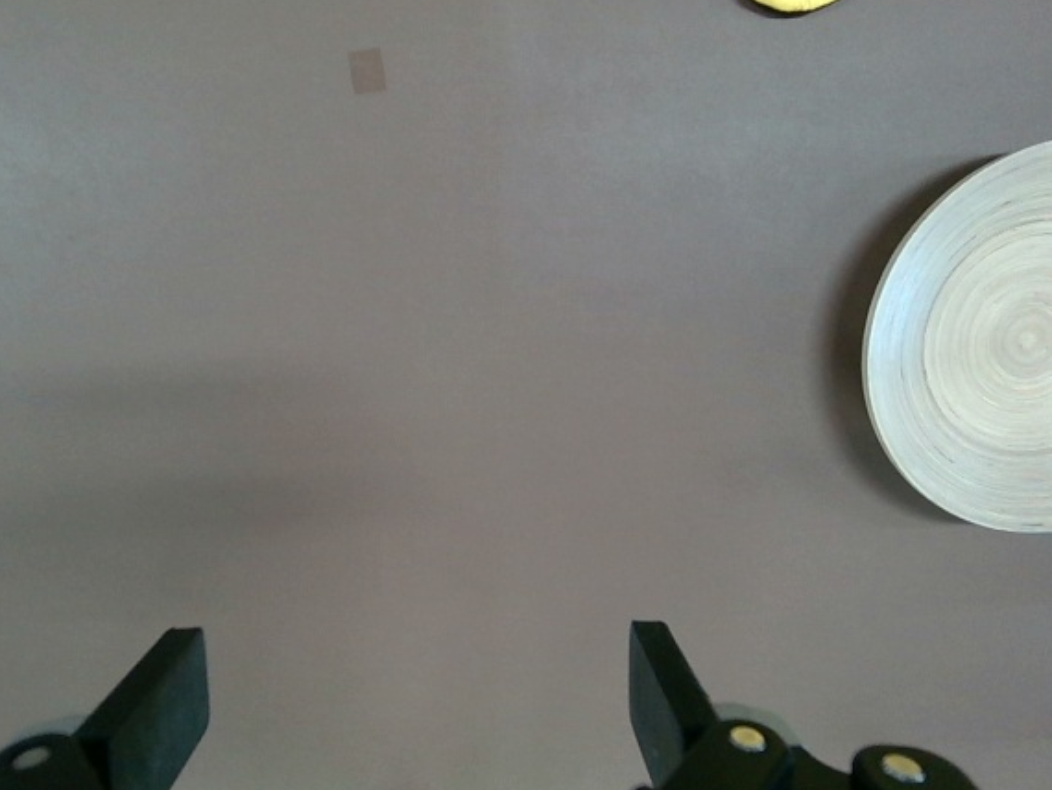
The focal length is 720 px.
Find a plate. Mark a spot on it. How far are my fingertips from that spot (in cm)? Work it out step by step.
Where the fingertips would meet: pixel (422, 638), depth ≈ 16.4 cm
Plate: pixel (960, 322), depth ≈ 53.9 cm
Forward = object depth − fingertip depth = 53.9 − 16.4 = 37.5 cm
Right of the fingertips ≈ 38.5 cm
Down from the fingertips ≈ -9.7 cm
Distance = √(forward² + right² + down²) = √(37.5² + 38.5² + (-9.7)²) = 54.6 cm
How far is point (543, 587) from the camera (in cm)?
58.6
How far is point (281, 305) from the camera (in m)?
0.54
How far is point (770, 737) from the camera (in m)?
0.10
